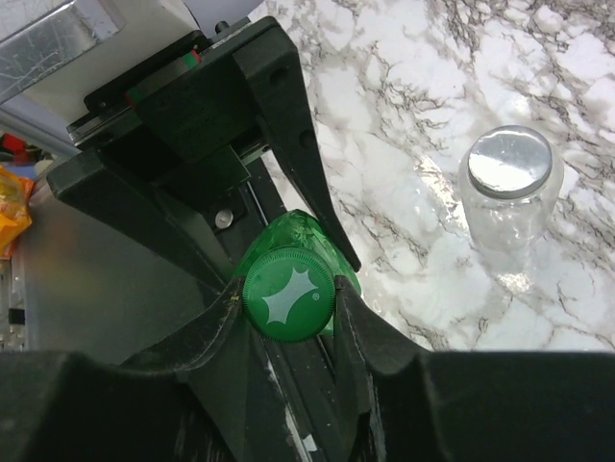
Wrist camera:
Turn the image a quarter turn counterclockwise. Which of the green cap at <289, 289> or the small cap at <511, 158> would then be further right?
The green cap

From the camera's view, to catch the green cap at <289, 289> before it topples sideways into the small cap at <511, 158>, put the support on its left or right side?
Right

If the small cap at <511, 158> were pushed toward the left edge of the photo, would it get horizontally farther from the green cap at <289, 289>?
No

